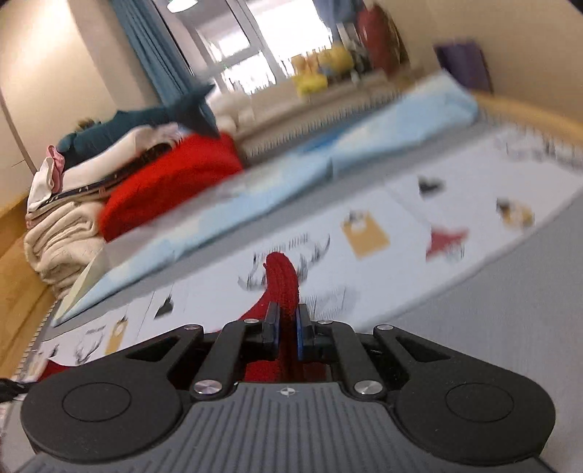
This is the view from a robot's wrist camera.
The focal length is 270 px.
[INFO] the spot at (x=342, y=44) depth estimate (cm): 110
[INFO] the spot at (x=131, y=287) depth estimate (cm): 72
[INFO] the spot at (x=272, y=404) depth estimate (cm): 5
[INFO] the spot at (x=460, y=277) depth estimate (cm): 29
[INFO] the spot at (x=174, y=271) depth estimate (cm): 67
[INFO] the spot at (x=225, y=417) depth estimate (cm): 5
